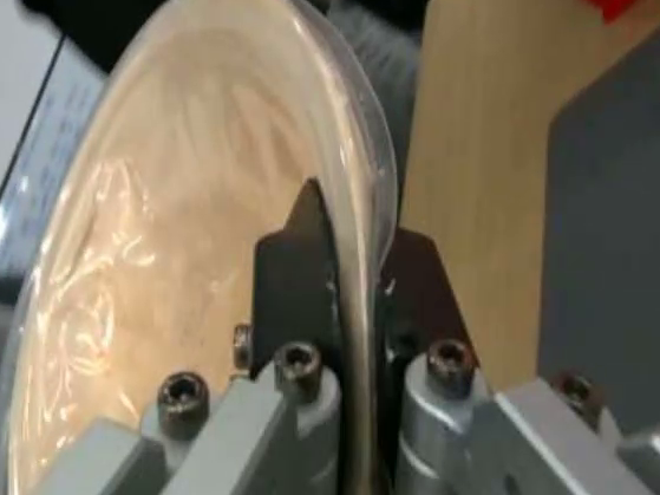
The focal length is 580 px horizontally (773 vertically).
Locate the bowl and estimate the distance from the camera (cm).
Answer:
(190, 187), 18.2 cm

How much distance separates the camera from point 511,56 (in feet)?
2.137

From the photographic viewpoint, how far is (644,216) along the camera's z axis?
0.424m

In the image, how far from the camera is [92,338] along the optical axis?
0.186 meters

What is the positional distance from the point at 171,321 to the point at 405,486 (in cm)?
10.4

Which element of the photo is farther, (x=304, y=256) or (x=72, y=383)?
(x=72, y=383)

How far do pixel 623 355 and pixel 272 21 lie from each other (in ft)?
1.154

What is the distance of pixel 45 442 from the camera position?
0.593ft

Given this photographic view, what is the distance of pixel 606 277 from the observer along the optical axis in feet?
1.451

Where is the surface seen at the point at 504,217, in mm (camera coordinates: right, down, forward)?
(172, -22, 583)

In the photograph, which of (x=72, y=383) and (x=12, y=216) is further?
(x=12, y=216)

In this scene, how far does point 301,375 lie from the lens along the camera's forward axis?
9.4 cm

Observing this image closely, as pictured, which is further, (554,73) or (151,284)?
(554,73)

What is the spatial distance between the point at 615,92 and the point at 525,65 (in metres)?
0.149

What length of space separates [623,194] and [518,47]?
0.237m

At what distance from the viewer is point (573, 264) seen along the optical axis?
47.9cm

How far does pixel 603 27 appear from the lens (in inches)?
20.38

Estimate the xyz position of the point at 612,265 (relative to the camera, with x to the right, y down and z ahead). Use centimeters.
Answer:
(20.7, 0.9, 43.9)
